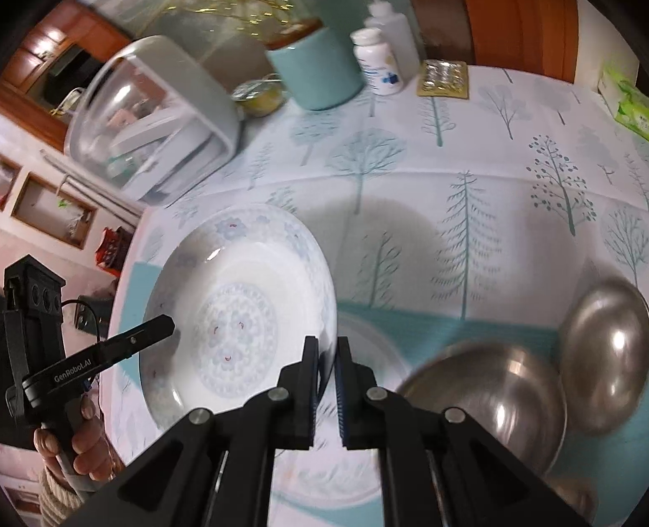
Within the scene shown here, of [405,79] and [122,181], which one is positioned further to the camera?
[122,181]

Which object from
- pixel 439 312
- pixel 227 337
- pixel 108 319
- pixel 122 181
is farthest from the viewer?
pixel 108 319

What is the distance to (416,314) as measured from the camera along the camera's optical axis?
0.653 ft

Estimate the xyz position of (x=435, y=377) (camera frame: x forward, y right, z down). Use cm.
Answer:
(12.3, 6.2, 6.3)

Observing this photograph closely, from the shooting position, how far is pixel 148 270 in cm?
41.3

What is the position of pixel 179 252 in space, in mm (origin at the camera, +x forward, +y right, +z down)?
(186, -119, -10)

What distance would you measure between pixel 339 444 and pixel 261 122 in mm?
483

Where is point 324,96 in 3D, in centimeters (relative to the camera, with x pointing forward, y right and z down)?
(31.3, 0.0, -24.3)

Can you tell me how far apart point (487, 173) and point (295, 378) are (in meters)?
0.250

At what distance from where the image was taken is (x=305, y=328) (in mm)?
140

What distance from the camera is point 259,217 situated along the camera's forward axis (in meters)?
0.167

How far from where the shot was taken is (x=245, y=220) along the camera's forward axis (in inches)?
6.87

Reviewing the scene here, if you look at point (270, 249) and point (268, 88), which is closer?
point (270, 249)

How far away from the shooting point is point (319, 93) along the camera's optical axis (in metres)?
0.310

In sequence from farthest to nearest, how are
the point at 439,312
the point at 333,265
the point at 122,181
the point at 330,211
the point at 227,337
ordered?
the point at 122,181 > the point at 330,211 > the point at 333,265 > the point at 439,312 > the point at 227,337

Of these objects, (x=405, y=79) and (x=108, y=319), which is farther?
(x=108, y=319)

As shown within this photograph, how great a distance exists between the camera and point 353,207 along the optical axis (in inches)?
10.18

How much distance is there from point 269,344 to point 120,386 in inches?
19.54

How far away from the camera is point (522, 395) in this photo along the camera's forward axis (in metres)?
0.100

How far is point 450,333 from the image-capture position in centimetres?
18.1

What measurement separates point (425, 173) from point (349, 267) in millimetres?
124

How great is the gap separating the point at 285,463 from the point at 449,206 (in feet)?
0.976

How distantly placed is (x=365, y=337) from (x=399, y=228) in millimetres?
104
